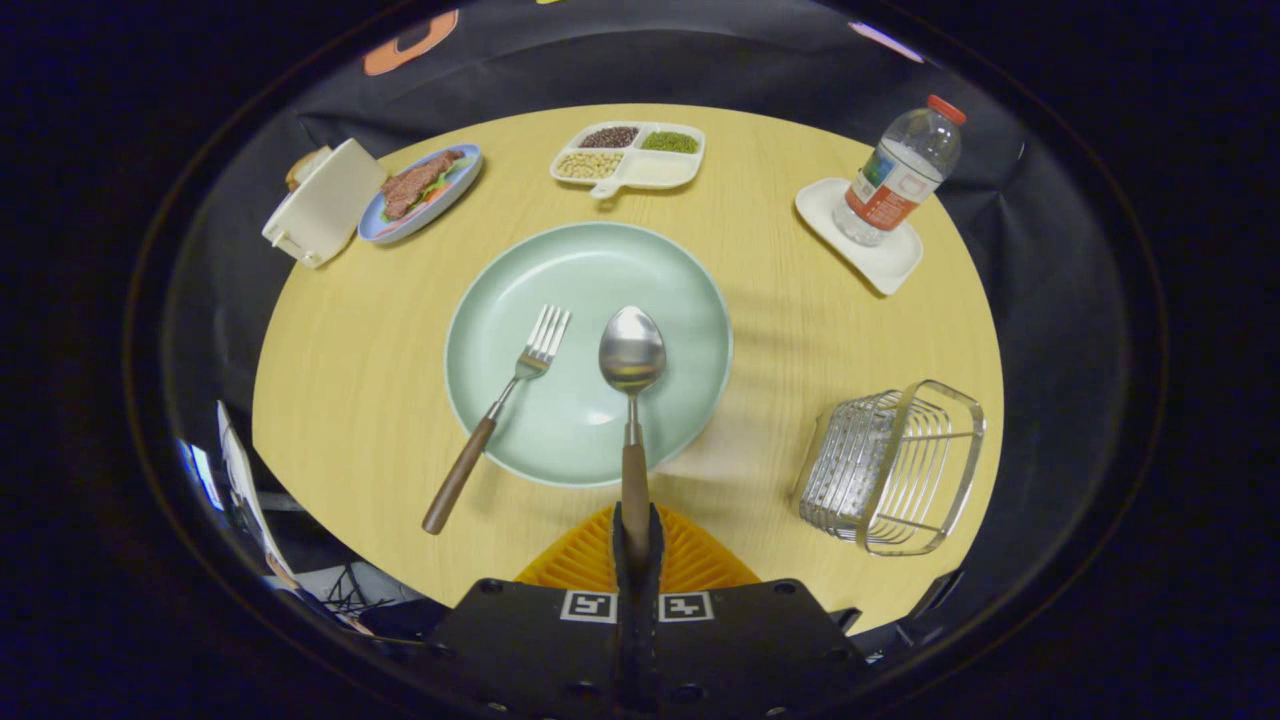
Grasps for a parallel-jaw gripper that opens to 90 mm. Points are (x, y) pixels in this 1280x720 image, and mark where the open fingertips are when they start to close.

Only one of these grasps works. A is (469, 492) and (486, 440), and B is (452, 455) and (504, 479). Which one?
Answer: B

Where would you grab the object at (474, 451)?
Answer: [[449, 441], [516, 482]]

